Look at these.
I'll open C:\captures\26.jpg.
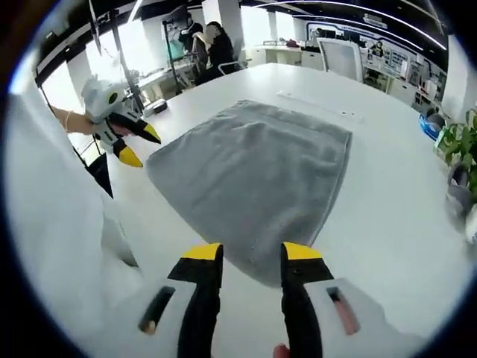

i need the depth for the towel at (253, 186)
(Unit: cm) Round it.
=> It's 23 cm away.
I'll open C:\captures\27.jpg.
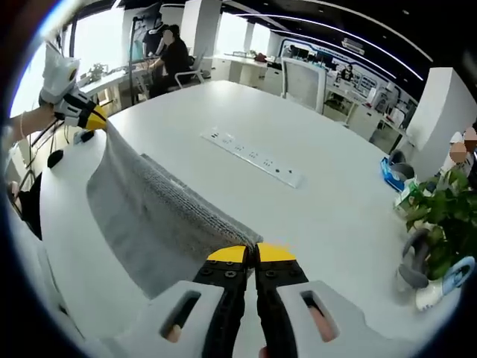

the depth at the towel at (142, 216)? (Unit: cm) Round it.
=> The camera is 20 cm from the towel at (142, 216).
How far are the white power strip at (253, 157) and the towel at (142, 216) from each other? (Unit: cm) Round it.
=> It comes to 27 cm.
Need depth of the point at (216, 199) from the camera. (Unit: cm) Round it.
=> I'd estimate 28 cm.
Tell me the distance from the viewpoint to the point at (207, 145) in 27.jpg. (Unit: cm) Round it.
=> Around 39 cm.
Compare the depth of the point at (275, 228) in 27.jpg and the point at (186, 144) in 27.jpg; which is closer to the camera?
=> Pretty sure it's the point at (275, 228) in 27.jpg.
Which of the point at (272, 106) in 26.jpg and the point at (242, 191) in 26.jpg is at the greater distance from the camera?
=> I'd go with the point at (272, 106) in 26.jpg.
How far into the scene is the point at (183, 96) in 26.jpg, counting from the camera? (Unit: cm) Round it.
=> 61 cm.
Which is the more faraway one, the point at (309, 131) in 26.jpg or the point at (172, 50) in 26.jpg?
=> The point at (172, 50) in 26.jpg is farther.
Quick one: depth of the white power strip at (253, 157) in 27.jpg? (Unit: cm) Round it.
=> It's about 38 cm away.
